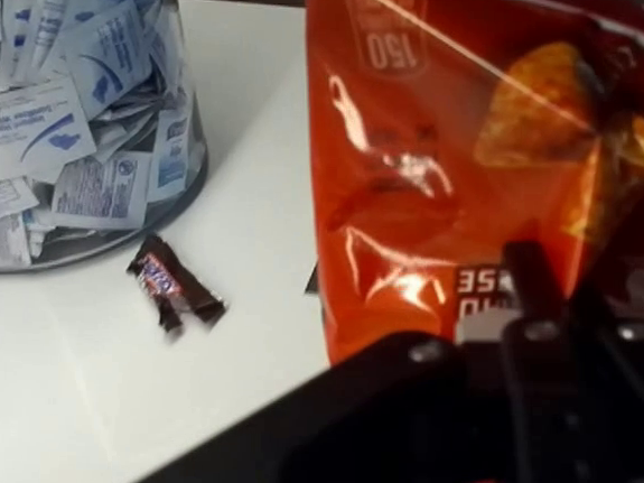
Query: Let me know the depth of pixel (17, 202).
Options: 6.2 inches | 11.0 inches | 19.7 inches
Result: 19.7 inches
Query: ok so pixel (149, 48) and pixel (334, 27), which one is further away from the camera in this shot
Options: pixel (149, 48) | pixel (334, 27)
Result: pixel (149, 48)
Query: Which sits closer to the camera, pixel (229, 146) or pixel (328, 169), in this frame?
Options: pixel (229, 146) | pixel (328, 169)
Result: pixel (328, 169)
